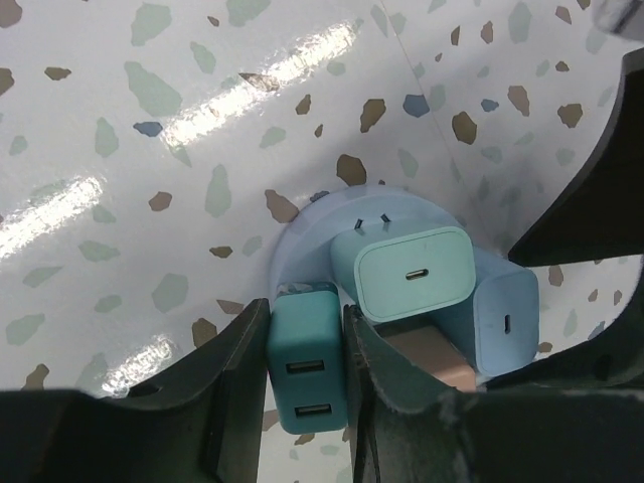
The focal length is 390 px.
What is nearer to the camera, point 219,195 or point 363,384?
point 363,384

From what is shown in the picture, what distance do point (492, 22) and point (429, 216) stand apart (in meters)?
0.119

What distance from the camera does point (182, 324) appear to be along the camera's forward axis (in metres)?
0.188

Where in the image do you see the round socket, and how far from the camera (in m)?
[308,231], 0.175 m

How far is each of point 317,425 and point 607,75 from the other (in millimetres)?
267

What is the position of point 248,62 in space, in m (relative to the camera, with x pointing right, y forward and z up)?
(-0.036, 0.176, 0.082)

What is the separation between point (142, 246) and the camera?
17.6 centimetres

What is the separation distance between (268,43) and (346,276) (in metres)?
0.113

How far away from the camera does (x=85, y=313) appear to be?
174 mm

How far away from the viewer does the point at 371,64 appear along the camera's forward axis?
0.194m

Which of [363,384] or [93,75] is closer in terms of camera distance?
[363,384]

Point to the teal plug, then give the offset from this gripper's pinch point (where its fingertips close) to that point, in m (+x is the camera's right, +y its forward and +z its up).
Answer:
(305,372), offset (0.001, -0.026, -0.016)

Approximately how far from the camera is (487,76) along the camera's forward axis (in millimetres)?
216

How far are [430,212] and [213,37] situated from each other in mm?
124

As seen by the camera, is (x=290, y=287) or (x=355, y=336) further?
(x=290, y=287)

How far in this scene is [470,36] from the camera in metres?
0.208

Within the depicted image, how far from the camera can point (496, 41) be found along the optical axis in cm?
21.4

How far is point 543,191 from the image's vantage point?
0.243 meters

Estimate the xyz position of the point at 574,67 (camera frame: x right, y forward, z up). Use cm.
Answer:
(14.8, 23.3, 10.6)
